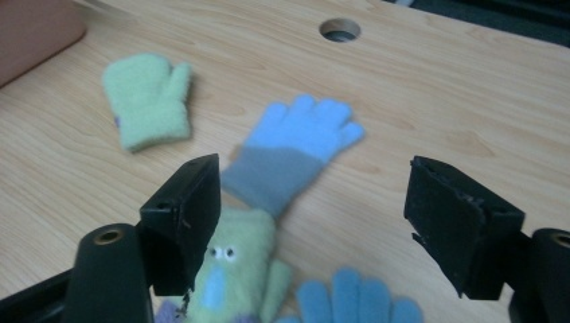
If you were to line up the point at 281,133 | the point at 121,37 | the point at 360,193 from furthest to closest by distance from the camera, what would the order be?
the point at 121,37, the point at 281,133, the point at 360,193

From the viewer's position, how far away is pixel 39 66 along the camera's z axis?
12.95 inches

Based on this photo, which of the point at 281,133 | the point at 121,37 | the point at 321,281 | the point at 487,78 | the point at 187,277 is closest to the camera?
the point at 187,277

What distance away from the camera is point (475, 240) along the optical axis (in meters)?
0.068

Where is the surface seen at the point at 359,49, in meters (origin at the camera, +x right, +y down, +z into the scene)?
(0.084, -0.126, 0.327)

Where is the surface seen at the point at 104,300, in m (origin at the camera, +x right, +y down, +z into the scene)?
(-0.030, 0.023, 0.048)

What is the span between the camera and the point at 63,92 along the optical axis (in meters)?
0.304

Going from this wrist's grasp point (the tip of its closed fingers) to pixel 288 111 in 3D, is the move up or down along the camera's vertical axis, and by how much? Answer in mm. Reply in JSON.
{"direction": "up", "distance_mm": 53}

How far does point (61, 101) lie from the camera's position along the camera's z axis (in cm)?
29.6

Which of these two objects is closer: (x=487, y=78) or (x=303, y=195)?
(x=303, y=195)

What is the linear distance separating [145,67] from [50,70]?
135mm

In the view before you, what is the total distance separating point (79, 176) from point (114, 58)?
158 millimetres

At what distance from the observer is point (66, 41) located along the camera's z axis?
341 mm

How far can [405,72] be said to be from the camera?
304 millimetres

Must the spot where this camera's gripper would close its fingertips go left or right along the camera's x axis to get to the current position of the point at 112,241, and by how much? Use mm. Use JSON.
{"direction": "left", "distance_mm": 46}

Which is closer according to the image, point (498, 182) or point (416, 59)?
point (498, 182)

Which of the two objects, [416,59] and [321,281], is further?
[416,59]

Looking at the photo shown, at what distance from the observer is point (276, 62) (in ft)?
1.048

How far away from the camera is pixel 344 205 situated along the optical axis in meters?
0.223

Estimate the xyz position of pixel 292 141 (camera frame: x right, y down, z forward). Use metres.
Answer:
(0.007, -0.016, 0.244)

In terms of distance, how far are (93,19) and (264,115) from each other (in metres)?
0.291

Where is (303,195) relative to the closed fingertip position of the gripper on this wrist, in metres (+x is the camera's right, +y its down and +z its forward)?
(0.006, 0.021, 0.117)

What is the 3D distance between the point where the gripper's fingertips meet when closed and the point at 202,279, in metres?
0.109

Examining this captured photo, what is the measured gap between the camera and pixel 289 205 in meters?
0.225

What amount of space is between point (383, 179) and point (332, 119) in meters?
0.068

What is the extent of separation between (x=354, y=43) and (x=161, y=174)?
25.0cm

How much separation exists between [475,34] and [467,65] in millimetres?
60
